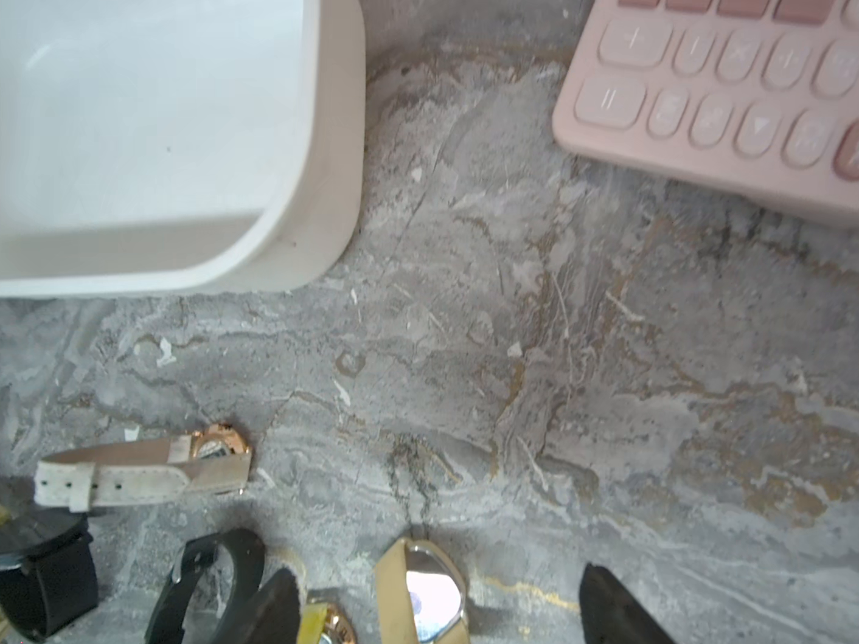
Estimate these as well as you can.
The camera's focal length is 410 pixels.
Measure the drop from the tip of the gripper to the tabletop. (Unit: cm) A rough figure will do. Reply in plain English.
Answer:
The fingertips are 8 cm off the tabletop.
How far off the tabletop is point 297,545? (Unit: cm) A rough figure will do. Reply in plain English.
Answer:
Relative to the tabletop, the height of point 297,545 is 0 cm.
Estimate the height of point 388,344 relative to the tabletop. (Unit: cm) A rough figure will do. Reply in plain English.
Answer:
Point 388,344 is 0 cm above the tabletop.
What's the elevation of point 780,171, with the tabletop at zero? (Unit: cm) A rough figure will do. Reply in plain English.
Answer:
Point 780,171 is 2 cm above the tabletop.
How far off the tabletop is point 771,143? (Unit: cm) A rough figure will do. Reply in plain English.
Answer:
Measured up from the tabletop, point 771,143 is at 2 cm.
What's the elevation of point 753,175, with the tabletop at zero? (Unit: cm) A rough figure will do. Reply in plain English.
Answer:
Point 753,175 is 2 cm above the tabletop.
